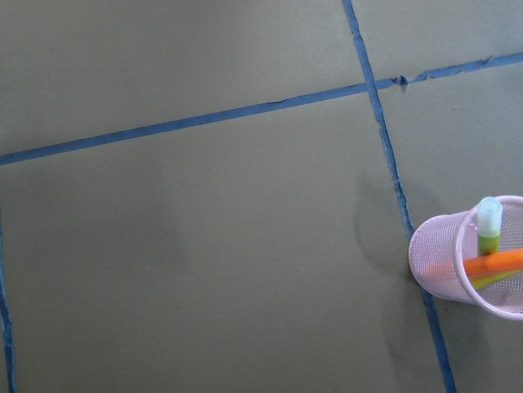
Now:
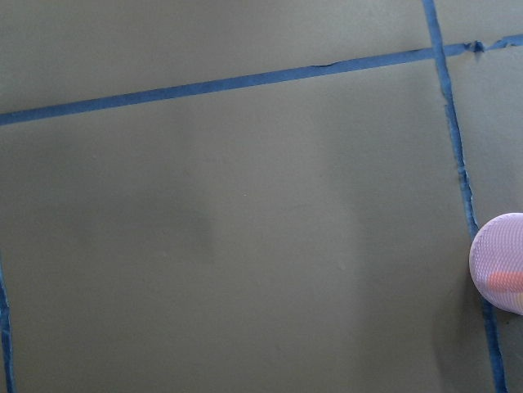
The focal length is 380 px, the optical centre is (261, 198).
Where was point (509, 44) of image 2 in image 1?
[429, 77]
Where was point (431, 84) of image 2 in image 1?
[367, 113]
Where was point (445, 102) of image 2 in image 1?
[379, 127]
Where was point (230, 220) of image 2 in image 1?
[203, 235]
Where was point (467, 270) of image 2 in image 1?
[408, 266]
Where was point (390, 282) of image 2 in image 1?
[343, 280]
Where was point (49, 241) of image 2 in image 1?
[47, 262]
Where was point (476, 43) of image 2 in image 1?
[402, 78]
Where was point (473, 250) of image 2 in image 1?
[411, 248]
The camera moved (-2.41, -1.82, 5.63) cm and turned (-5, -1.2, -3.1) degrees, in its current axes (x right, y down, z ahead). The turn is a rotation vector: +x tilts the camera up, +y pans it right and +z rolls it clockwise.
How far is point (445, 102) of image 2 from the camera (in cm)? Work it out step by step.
In image 1: (379, 127)
Lens distortion: small
Corrected for the turn = (379, 127) rotated by (5, 1.2, 3.1) degrees = (395, 98)
Shift in x = 395 - 445 = -50 px
Pixels from centre = 395 - 261 = 134 px
Depth = (focal length · move right - pixels from centre · move ahead) / shift = (380 · (-2.41) - 134 · 5.63) / (-50) = (-915.8 - 754.42) / (-50) = -1670.22 / (-50) = 33.4 cm
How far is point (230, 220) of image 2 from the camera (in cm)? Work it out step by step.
In image 1: (203, 235)
Lens distortion: small
Corrected for the turn = (203, 235) rotated by (5, 1.2, 3.1) degrees = (210, 199)
Shift in y = 199 - 220 = -21 px
Pixels from centre = 199 - 198 = 1 px
Depth = (focal length · move down - pixels from centre · move ahead) / shift = (380 · (-1.82) - 1 · 5.63) / (-21) = (-691.6 - 5.63) / (-21) = -697.23 / (-21) = 33.2 cm
